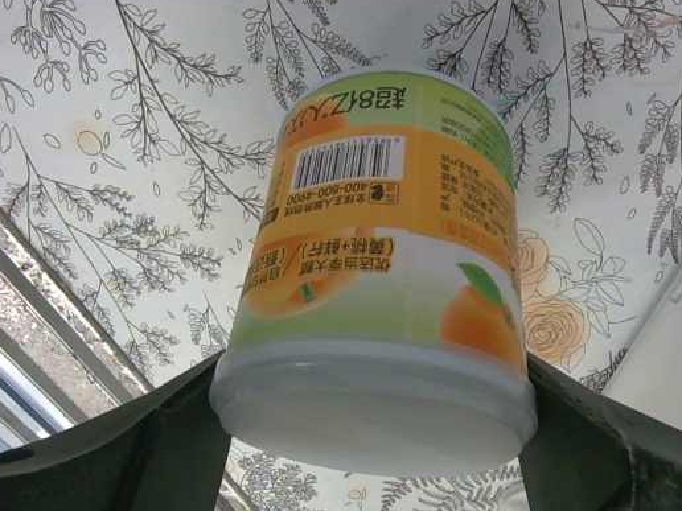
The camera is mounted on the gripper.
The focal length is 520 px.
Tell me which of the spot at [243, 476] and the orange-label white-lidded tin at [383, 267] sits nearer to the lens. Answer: That's the orange-label white-lidded tin at [383, 267].
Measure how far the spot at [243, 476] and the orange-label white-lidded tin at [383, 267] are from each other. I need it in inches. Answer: Close to 8.7 in.
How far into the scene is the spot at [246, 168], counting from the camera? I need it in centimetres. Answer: Depth: 20.0 cm.
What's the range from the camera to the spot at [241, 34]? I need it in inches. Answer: Depth: 7.0 in.
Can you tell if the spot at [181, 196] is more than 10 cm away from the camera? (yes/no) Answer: yes
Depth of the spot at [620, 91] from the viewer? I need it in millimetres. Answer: Close to 179 mm.
